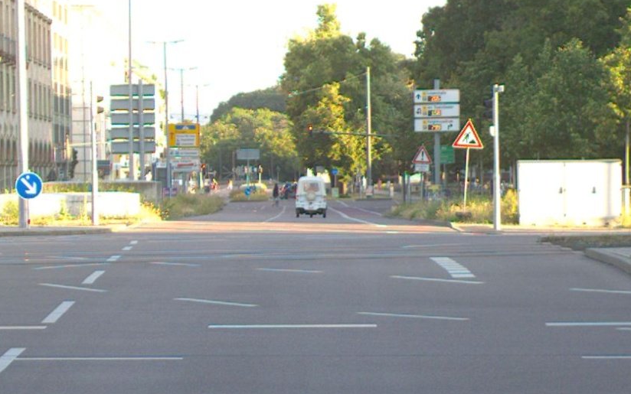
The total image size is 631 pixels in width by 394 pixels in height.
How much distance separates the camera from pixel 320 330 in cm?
2243

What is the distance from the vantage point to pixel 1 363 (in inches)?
755

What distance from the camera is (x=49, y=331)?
2252 cm

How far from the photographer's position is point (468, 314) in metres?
24.4

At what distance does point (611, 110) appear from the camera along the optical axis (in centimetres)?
7441

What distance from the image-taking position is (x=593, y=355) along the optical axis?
2009 cm

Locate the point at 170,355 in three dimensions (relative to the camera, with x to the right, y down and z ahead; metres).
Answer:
(-1.10, 1.20, 19.96)

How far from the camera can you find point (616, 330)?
2231 cm

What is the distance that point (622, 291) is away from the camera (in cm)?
2709

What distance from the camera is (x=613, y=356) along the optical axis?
65.3 ft
